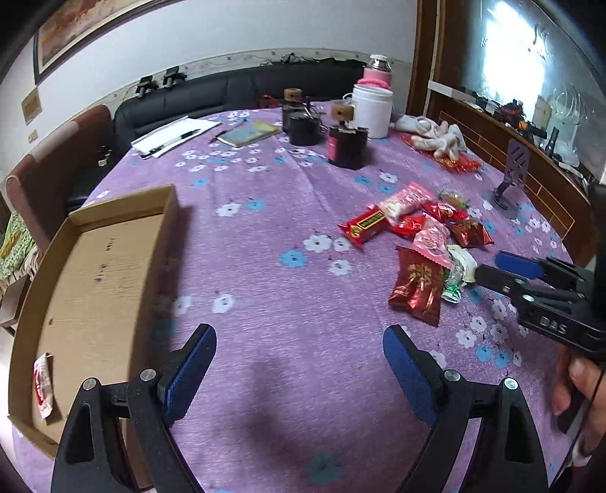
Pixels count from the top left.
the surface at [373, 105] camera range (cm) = 36
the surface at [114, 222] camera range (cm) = 24
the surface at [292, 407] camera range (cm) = 13
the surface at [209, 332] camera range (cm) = 10
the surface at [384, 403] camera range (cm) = 13
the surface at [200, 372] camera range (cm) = 9
